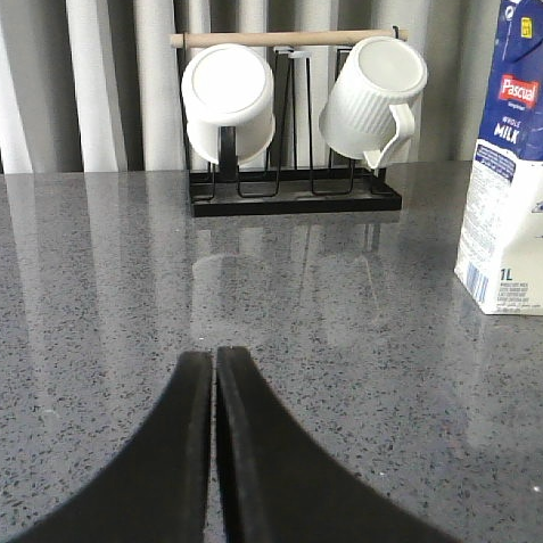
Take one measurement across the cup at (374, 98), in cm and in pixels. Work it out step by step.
Real span ≈ 8.2 cm
Edge pixels: (337, 81), (413, 117)
Span in the image = √((413 - 337)² + (117 - 81)²) = 84 px
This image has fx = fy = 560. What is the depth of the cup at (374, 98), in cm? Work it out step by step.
Depth = focal length · real span / span in the image = 560 · 8.2 / 84 = 54.7 cm
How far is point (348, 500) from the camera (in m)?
0.065
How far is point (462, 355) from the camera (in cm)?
34.0
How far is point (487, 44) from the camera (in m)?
0.730
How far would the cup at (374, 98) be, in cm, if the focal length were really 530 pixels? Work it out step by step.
Depth = focal length · real span / span in the image = 530 · 8.2 / 84 = 51.7 cm
